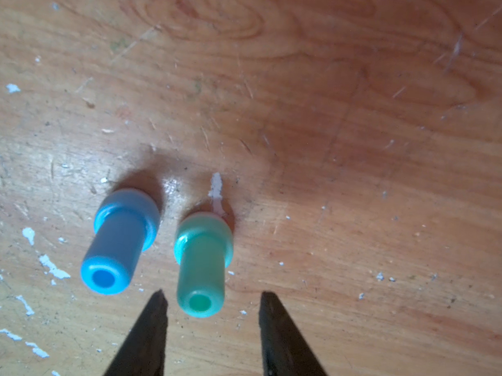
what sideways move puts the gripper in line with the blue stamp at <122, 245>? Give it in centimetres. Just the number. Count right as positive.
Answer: -3.2
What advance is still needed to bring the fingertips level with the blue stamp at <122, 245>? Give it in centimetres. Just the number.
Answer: 1.0
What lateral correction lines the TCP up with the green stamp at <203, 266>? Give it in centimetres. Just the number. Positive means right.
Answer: -0.5
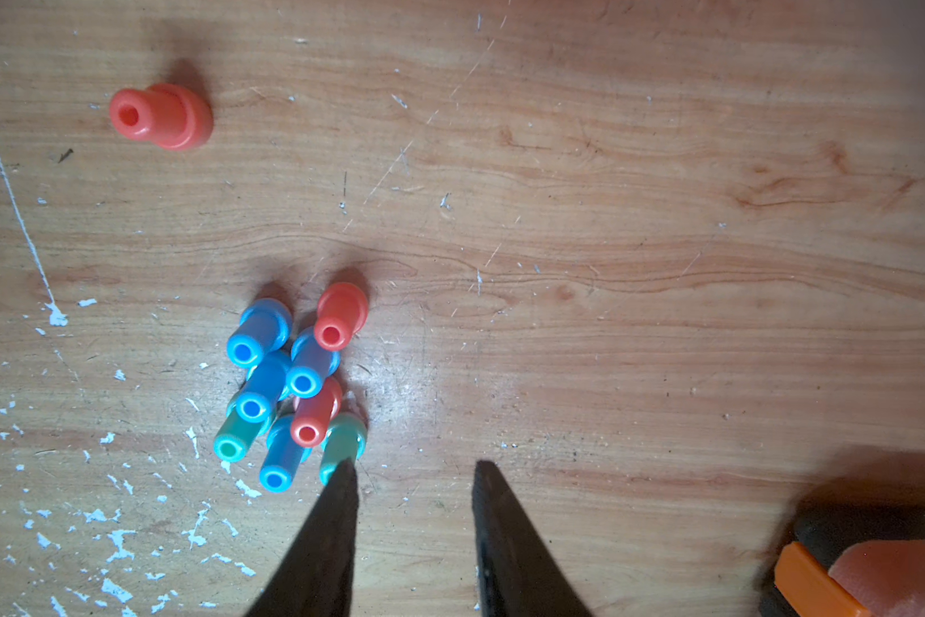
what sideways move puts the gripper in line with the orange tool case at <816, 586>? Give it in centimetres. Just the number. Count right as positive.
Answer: 23.1
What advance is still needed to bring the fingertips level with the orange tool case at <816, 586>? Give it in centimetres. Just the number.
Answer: 6.1
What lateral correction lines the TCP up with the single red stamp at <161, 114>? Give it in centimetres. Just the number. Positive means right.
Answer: -10.3
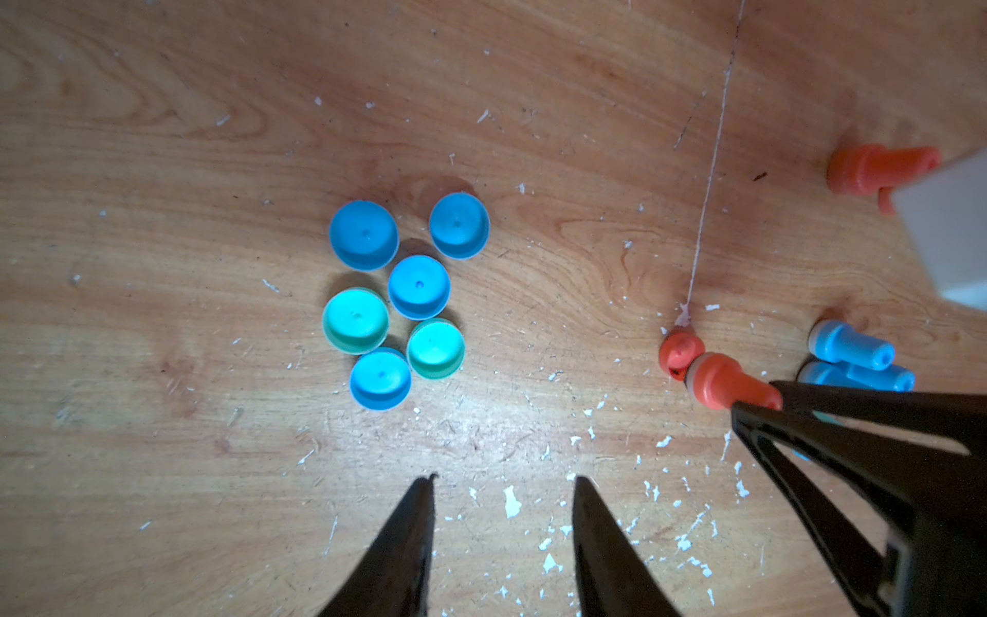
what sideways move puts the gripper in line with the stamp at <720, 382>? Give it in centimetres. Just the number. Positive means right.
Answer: 11.3
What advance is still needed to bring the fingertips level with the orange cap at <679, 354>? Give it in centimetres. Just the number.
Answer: 9.9
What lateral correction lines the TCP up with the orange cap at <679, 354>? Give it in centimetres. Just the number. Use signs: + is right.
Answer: 10.2
